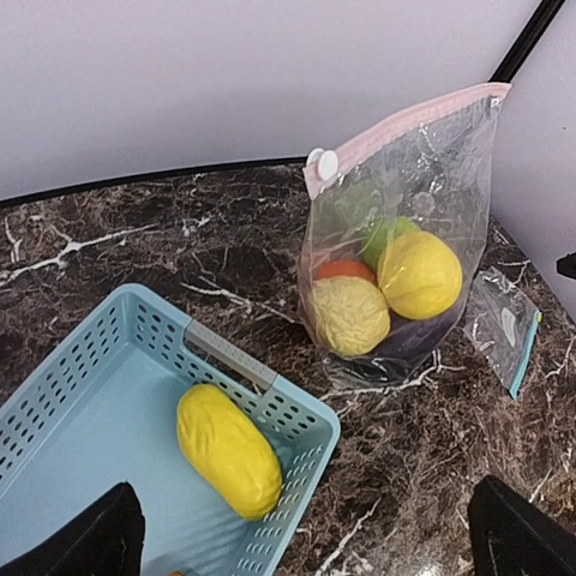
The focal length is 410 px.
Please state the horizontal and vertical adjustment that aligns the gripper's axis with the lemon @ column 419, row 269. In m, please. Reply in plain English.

The in-plane displacement from the gripper axis to the lemon @ column 419, row 269 amounts to 0.097 m right and 0.033 m down.

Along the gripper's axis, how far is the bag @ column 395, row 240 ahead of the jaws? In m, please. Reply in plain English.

Measured along the approach axis, the fingertips are short of the bag @ column 395, row 240 by 0.270 m.

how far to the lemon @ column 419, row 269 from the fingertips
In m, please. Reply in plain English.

From the fingertips, the distance to the lemon @ column 419, row 269 comes to 0.272 m.

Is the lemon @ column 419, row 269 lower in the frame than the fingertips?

No.

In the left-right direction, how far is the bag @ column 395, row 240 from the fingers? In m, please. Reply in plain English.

The arm's lateral step to align the jaws with the bag @ column 395, row 240 is 0.079 m right.

